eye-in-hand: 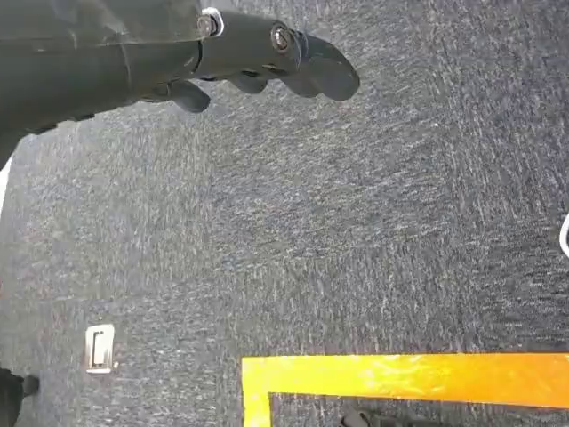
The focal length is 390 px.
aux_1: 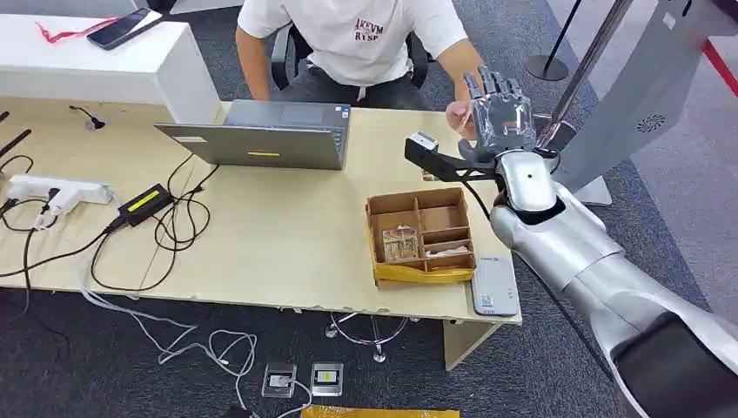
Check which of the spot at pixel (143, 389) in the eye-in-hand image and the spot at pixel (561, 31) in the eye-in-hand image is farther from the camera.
the spot at pixel (143, 389) in the eye-in-hand image
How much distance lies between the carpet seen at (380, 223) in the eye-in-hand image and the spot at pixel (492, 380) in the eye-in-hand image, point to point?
about 25.0 cm
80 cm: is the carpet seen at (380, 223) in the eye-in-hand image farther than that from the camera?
nope
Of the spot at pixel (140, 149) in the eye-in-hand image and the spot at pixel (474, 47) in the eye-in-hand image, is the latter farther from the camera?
nope
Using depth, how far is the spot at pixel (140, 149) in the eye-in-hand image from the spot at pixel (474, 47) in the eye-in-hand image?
about 79.6 cm
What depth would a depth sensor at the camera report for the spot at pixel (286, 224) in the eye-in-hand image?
about 69.6 cm
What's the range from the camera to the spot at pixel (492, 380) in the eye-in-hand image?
about 47.3 cm
